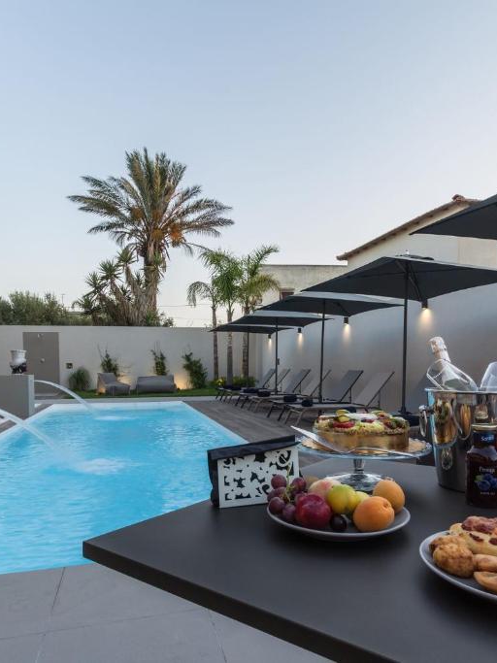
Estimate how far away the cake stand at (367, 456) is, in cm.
134.6
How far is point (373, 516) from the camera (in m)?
0.939
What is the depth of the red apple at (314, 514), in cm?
94.7
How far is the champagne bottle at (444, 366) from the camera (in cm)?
127.4
